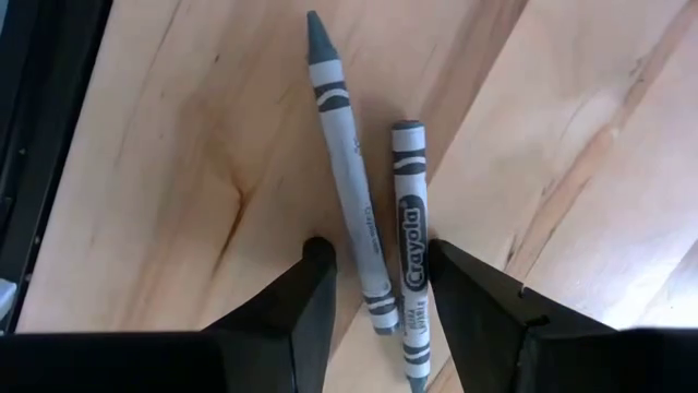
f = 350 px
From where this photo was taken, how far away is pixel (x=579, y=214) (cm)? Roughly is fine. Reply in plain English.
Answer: Maybe 10cm.
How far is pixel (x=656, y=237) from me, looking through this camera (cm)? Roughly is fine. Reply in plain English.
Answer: About 11cm.
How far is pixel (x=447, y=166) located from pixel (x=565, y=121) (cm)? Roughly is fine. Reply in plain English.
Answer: Looks like 3cm.
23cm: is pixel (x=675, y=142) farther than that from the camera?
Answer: Nope.
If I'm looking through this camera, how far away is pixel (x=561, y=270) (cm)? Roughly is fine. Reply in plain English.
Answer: Its depth is about 11cm.
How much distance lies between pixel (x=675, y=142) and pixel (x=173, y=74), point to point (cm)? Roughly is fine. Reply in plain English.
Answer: ~14cm
